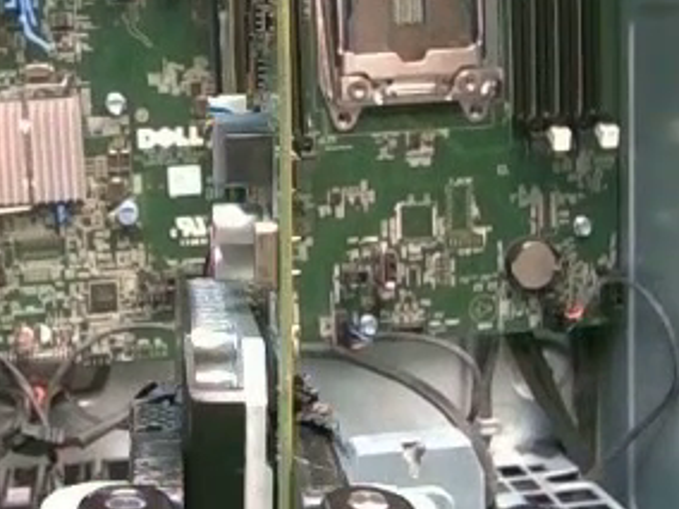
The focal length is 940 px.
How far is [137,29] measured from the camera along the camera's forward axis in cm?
36.2

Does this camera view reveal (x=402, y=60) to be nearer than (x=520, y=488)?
Yes

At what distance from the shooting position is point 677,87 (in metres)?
0.38

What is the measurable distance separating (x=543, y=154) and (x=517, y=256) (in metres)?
0.04

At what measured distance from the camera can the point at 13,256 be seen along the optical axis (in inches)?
14.53

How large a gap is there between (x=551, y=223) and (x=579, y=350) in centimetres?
6.3

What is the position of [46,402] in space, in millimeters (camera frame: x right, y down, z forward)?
(-118, 60, 374)

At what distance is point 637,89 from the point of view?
405 mm

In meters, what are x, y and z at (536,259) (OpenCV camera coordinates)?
(0.081, 0.001, 0.417)

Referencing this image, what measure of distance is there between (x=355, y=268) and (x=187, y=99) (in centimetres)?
10.0

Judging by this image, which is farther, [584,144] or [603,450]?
[603,450]

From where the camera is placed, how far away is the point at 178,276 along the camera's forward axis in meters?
0.39

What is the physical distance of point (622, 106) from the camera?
16.24 inches

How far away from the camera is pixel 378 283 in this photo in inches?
15.87

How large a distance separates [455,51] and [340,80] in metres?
0.05

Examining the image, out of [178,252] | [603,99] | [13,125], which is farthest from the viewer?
[603,99]

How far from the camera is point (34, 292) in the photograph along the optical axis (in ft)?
1.23
